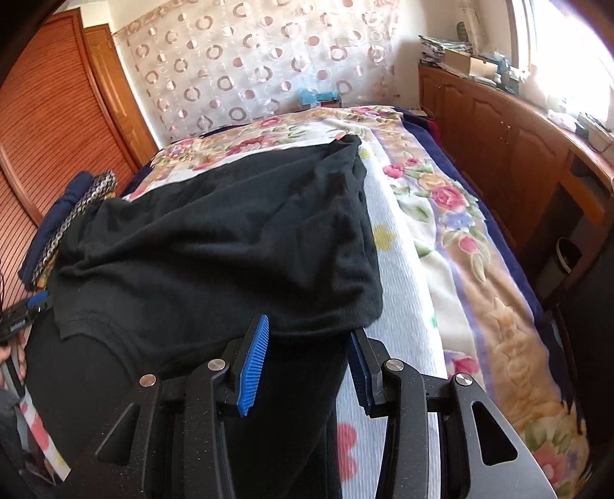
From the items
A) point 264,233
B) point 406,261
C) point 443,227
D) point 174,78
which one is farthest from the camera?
point 174,78

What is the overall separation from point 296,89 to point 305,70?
183 mm

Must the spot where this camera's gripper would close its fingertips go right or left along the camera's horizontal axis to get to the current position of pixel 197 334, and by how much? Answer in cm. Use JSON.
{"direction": "left", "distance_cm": 7.6}

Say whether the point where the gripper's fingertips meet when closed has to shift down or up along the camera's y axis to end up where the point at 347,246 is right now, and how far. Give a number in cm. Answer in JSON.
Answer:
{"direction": "up", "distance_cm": 4.7}

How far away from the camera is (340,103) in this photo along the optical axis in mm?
1431

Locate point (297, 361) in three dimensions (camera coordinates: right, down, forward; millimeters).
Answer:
(-5, 55, 126)

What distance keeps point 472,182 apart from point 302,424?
1512 mm

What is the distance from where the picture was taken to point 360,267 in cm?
14.6

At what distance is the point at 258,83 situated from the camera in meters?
1.453

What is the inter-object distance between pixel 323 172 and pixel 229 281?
0.132m

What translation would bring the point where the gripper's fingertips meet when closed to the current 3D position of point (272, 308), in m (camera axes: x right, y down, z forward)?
(-0.022, -0.008, 0.018)

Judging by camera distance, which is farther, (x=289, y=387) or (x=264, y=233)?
(x=264, y=233)

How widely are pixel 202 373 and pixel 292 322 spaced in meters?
0.069

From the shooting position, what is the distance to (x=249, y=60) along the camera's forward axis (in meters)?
1.283

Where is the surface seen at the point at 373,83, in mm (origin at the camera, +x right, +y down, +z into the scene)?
(516, -1360, 1401)

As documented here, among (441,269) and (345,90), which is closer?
(441,269)

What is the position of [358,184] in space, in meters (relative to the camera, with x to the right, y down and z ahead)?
(0.050, -0.072, 0.213)

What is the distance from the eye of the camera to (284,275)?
155mm

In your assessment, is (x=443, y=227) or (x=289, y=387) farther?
(x=443, y=227)

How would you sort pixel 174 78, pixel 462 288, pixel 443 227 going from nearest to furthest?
pixel 462 288 → pixel 443 227 → pixel 174 78

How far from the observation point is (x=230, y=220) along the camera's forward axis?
189 millimetres

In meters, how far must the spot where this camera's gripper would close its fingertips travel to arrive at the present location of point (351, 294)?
0.031

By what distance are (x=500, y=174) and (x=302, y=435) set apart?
4.309 ft

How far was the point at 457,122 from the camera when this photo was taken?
1.076 meters

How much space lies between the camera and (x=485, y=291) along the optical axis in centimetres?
36.2

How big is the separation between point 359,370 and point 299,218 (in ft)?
0.424

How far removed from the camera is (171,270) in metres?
0.181
